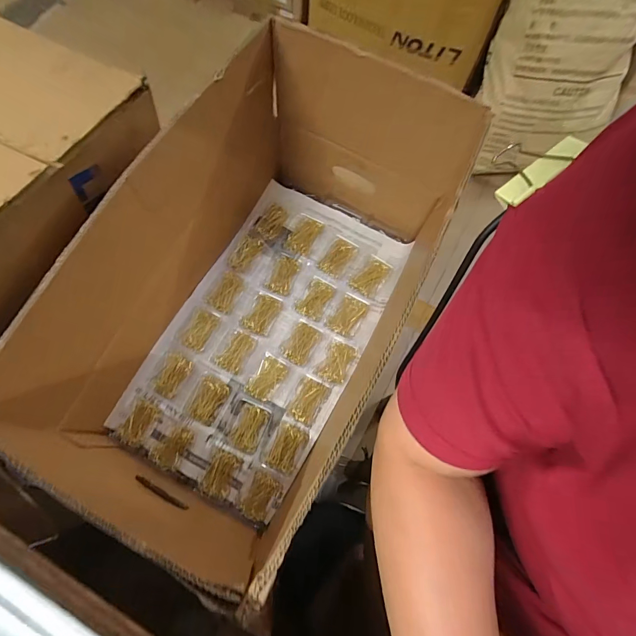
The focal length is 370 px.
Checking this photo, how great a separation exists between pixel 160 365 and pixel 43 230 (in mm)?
260

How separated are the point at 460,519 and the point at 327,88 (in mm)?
578

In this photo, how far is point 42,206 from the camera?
1.550 feet

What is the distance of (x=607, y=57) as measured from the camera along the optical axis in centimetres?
109.1

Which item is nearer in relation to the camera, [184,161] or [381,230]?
[184,161]

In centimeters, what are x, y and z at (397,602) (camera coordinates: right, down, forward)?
(5.0, 18.2, 22.6)

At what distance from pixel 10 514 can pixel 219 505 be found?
286 millimetres

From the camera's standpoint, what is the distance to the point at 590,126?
118.1 cm

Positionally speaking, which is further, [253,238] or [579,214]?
[253,238]

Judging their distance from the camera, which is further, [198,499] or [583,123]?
[583,123]

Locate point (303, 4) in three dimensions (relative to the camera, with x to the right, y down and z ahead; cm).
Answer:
(-6.8, -135.0, 168.4)

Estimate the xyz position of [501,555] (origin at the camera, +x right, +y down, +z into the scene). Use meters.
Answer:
(0.157, 0.206, 0.315)

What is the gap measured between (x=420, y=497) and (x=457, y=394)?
0.082 meters

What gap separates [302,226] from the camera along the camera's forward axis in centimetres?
73.4

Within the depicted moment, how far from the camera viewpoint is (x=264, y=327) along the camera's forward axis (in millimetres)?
663

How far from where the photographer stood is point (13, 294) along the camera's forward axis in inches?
18.26

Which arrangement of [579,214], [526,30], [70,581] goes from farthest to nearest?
[526,30] > [70,581] > [579,214]

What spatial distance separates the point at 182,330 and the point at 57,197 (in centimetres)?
25.8

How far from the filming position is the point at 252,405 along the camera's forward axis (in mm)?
598

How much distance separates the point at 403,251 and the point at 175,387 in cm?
48.5

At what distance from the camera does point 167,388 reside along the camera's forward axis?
23.61 inches

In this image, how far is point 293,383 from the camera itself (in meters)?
0.622

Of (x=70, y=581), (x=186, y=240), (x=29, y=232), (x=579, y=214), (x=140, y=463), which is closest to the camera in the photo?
(x=579, y=214)
